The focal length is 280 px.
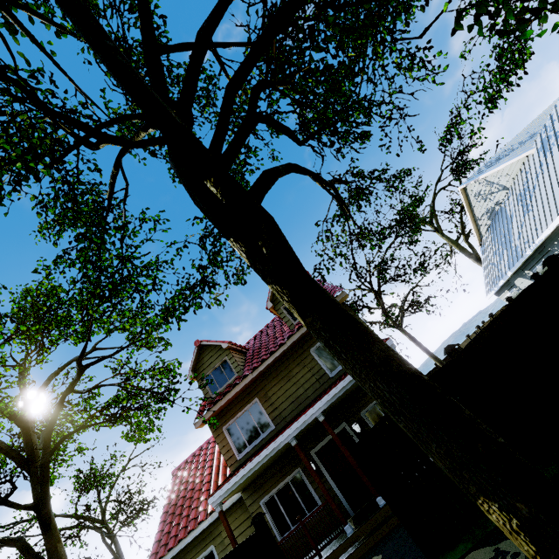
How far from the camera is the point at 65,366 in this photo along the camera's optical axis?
621 inches

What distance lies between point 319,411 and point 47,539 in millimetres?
11808

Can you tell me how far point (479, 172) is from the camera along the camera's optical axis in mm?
19203

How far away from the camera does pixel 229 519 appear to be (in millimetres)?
11375

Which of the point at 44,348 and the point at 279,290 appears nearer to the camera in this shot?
the point at 279,290

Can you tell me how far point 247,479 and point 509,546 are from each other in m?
7.85

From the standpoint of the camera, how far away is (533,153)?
1448cm

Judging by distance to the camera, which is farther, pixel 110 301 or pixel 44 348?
pixel 44 348

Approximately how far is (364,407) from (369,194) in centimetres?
970

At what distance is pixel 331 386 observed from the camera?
1010 centimetres

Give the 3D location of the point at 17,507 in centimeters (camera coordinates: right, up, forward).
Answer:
(-1016, -887, 1085)

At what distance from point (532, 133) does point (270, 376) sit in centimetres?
2123

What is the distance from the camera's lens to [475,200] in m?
20.4

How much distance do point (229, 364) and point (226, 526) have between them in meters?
5.70

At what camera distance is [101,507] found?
78.7 feet

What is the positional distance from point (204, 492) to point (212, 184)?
1410 cm

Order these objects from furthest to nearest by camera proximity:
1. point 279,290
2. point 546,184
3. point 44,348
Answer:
point 44,348
point 546,184
point 279,290

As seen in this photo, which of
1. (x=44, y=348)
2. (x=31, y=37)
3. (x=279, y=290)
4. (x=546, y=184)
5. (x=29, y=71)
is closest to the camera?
(x=279, y=290)

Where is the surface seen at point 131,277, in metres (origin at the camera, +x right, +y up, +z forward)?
(-5.41, 0.08, 10.21)

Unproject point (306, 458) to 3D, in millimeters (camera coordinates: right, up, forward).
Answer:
(838, -5644, 8789)

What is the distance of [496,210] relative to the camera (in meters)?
19.5

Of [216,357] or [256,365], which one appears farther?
[216,357]

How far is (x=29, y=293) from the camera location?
41.7 feet
